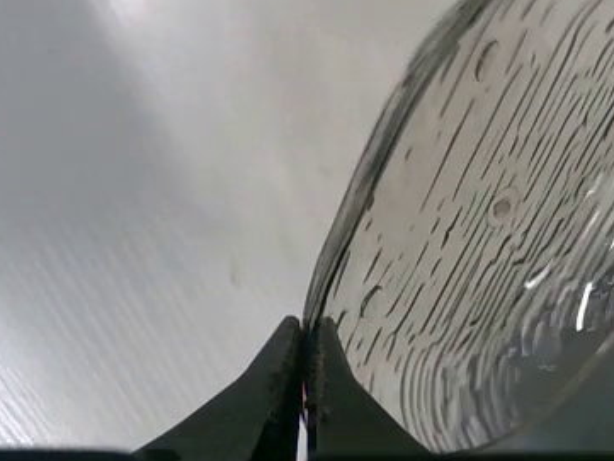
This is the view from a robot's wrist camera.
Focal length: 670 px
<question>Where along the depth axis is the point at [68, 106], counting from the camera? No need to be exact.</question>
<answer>Around 23 centimetres</answer>
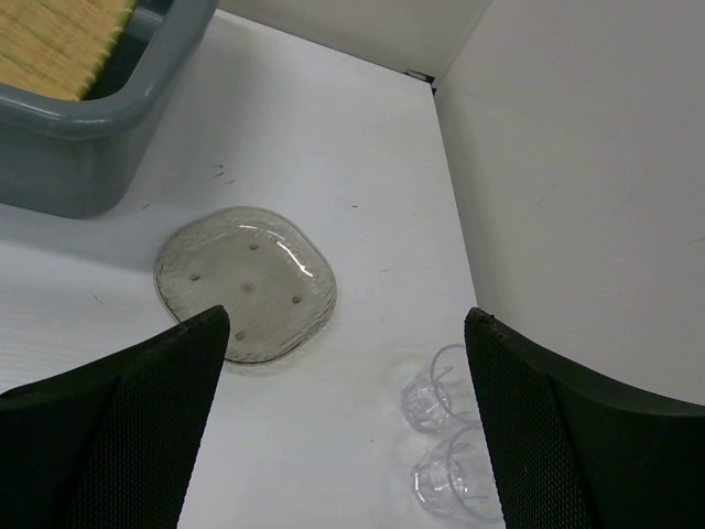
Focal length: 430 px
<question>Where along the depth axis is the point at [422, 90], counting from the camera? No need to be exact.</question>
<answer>Around 68 centimetres</answer>
